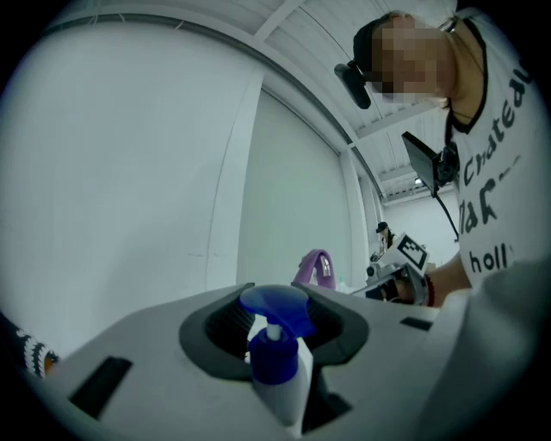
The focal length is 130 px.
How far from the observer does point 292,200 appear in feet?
2.960

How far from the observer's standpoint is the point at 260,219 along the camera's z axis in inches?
27.85

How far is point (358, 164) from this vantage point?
6.663 feet

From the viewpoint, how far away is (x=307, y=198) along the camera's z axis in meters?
1.027

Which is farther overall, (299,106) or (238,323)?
(299,106)

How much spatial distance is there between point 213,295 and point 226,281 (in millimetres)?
326

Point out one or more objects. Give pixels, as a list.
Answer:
- bottle (277, 366)

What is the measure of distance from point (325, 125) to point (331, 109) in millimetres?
208

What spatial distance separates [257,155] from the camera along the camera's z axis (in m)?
0.773

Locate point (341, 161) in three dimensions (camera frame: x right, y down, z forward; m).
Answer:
(1.042, -0.914, 1.762)

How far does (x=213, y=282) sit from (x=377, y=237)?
2.650 m

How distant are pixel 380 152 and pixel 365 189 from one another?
808 millimetres

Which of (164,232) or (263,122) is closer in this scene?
(164,232)

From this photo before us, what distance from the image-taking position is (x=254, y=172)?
73.4cm

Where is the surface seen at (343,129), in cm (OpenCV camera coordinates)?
(104.9, -136.0, 156.1)

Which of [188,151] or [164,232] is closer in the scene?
[164,232]

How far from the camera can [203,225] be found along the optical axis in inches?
13.82

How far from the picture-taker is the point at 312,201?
106.4 cm
